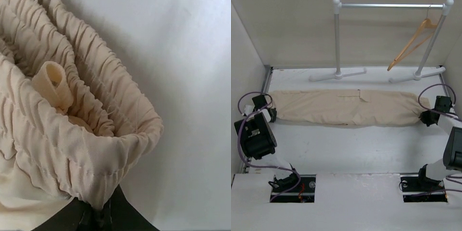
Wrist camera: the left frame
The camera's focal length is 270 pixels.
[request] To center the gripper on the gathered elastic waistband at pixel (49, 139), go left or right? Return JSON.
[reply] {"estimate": "left"}
